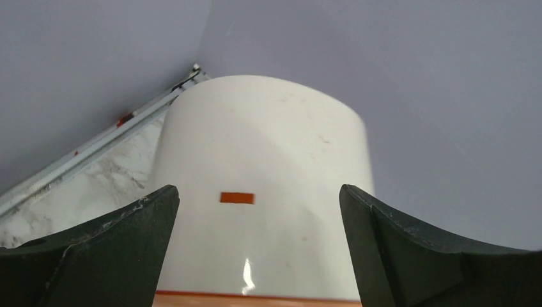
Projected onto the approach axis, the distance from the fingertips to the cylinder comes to 1.9 inches.
